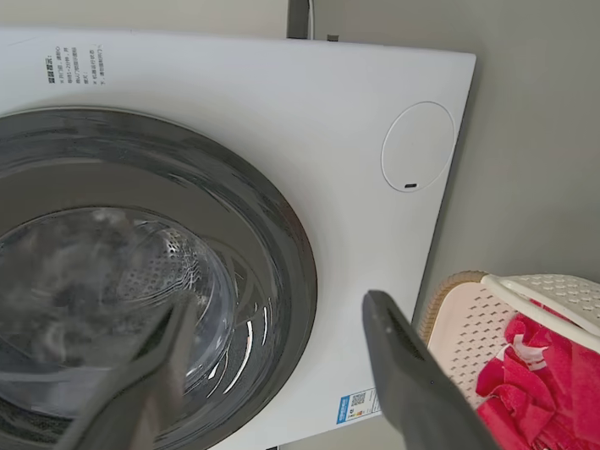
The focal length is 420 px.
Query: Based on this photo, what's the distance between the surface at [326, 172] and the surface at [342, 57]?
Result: distance from the surface at [326, 172] to the surface at [342, 57] is roughly 118 millimeters
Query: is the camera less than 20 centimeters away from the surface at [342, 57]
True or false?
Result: false
